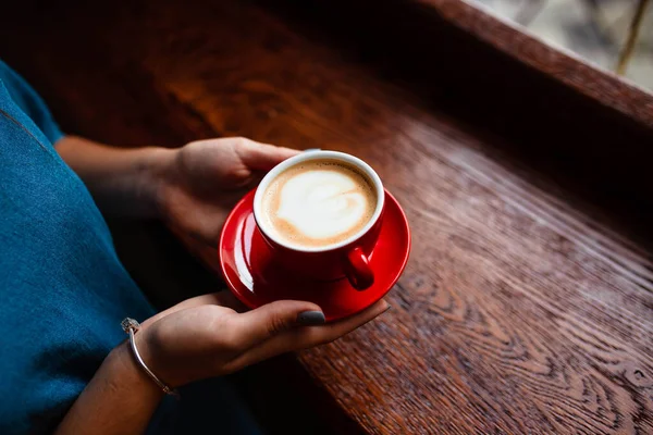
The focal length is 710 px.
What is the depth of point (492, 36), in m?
0.670
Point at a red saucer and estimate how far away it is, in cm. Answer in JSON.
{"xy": [282, 284], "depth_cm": 53.3}
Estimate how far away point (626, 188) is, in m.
0.642
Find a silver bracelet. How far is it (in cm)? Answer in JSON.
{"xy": [131, 332], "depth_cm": 50.5}
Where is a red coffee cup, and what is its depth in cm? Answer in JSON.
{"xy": [332, 253], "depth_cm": 48.7}
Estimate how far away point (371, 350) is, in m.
0.556
